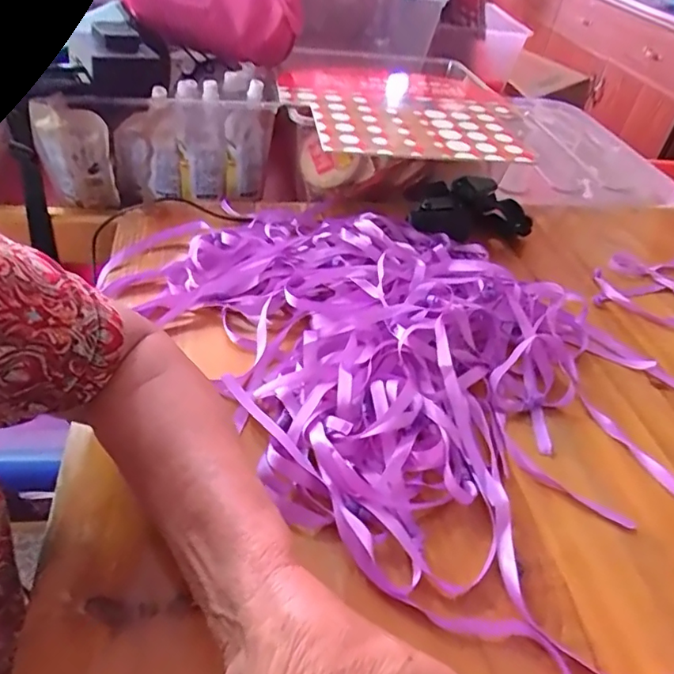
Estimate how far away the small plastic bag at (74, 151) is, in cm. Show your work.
Edges: (61, 95), (81, 207)
True size: about 13.3 cm
Size in the image = sqrt((81 - 61)^2 + (207 - 95)^2) = 114 px
Focal length: about 540 px
Distance = focal length * true size / size in the image = 540 * 13.3 / 114 = 63.0 cm
